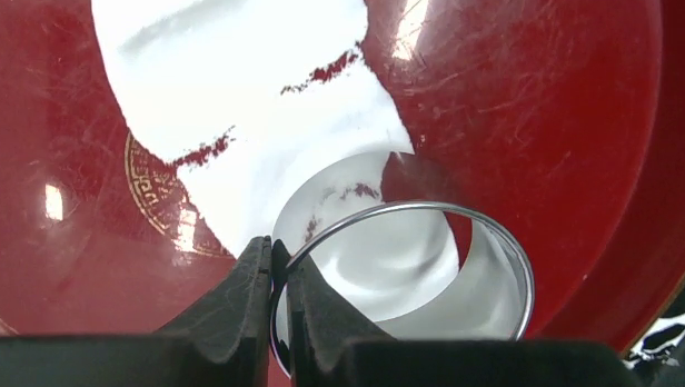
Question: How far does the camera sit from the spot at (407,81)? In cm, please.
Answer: 15.4 centimetres

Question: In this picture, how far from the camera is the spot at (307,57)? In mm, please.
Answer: 146 millimetres

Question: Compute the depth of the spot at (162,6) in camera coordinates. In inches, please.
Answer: 5.1 inches

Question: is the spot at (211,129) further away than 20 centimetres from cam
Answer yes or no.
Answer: No

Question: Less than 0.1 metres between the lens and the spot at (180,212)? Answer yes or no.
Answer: No

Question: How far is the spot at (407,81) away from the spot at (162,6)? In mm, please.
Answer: 76 millimetres

